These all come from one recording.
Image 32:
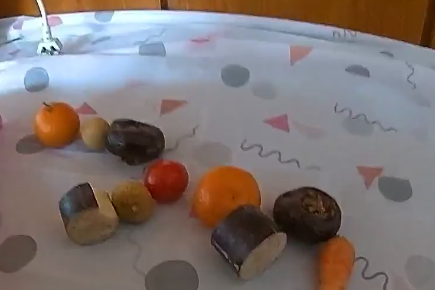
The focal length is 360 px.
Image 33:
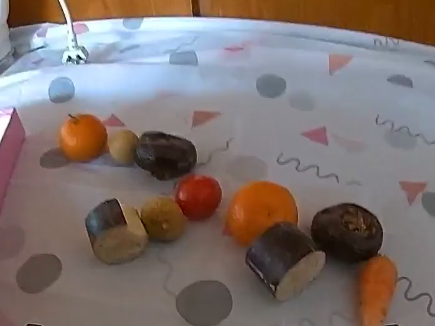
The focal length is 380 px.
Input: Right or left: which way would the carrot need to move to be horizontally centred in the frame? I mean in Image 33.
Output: left
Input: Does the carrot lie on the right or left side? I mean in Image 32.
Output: right
